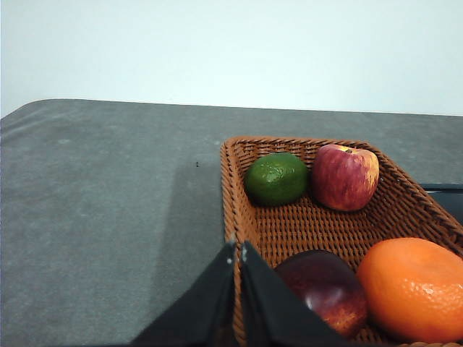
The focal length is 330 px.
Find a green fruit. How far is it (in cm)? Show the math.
Position in the image: (275, 178)
Opposite edges: (244, 179), (307, 179)
Size in pixels = 307 - 244 = 63 px
Physical size ≈ 6.9 cm
Distance from the camera = focal length * physical size / size in pixels = 330 * 6.9 / 63 = 36.1 cm
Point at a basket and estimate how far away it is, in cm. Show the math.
Position in the image: (401, 210)
Opposite edges: (223, 200), (442, 208)
Size in pixels = sqrt((442 - 223)^2 + (208 - 200)^2) = 219 px
Physical size ≈ 19.9 cm
Distance from the camera = focal length * physical size / size in pixels = 330 * 19.9 / 219 = 30.0 cm
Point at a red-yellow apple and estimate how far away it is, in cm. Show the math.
Position in the image: (344, 171)
Opposite edges: (312, 173), (377, 184)
Size in pixels = sqrt((377 - 312)^2 + (184 - 173)^2) = 66 px
Physical size ≈ 6.7 cm
Distance from the camera = focal length * physical size / size in pixels = 330 * 6.7 / 66 = 33.5 cm
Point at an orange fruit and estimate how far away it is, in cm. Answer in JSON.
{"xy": [410, 277], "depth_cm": 21.2}
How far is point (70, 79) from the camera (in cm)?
68.9
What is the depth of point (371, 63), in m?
0.72
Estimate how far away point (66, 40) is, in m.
0.65
